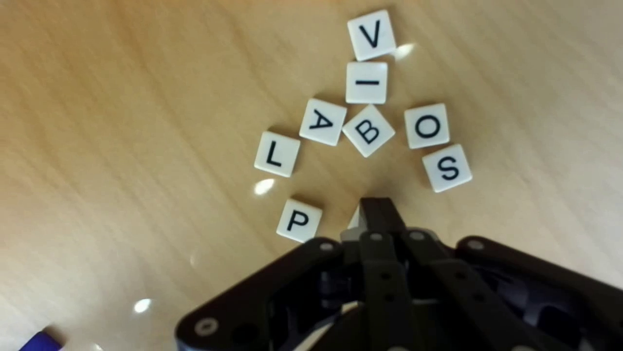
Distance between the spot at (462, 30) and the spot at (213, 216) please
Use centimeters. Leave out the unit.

14.9

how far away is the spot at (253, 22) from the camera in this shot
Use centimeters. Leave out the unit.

16.7

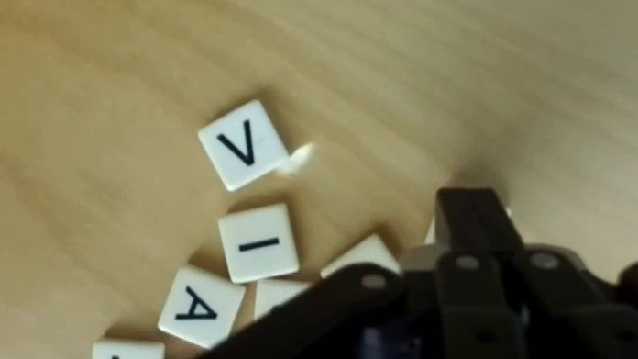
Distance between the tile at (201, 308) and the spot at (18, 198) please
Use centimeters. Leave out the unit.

5.9

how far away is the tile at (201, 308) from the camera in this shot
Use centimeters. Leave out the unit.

18.2

